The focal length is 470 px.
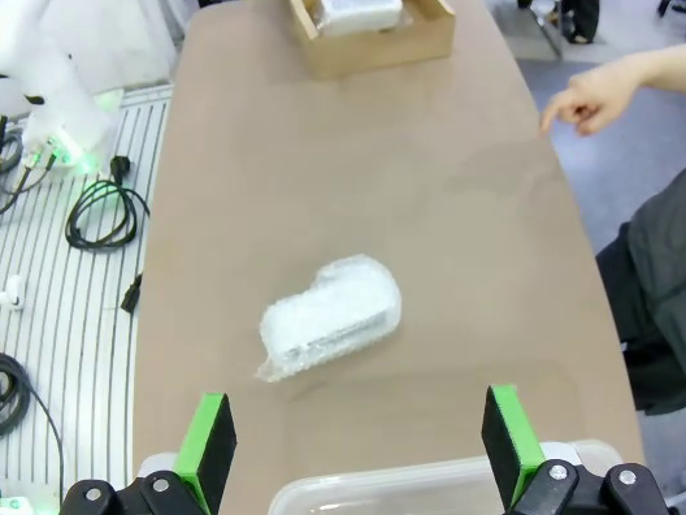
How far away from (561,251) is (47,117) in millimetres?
912

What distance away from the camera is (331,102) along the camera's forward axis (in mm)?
715

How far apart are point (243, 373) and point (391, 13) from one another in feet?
2.100

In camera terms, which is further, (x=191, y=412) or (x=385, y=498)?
(x=191, y=412)

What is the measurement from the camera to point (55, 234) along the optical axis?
2.590 ft

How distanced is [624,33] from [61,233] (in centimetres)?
289.3

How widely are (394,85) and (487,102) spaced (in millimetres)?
153

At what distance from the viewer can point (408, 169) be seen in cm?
64.6

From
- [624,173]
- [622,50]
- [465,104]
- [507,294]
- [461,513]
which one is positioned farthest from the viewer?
[622,50]

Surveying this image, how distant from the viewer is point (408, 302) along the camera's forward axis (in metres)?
0.555

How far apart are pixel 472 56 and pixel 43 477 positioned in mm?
1000

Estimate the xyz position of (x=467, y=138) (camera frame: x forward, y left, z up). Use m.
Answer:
(0.671, -0.183, 0.176)

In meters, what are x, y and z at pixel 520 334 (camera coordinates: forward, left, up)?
(0.528, -0.209, -0.091)

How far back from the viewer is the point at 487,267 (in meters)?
0.571

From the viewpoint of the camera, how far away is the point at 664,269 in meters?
0.607

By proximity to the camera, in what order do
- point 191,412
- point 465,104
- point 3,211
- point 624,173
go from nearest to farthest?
point 191,412 → point 465,104 → point 3,211 → point 624,173

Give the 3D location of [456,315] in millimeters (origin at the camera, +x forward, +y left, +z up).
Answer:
(545, -134, -68)

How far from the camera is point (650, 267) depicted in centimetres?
64.2

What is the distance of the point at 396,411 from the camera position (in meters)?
0.495

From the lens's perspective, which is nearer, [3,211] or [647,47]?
[3,211]

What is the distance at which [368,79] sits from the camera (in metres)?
0.737

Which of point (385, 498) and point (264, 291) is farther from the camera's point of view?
point (264, 291)

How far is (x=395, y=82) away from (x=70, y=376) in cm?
71.2
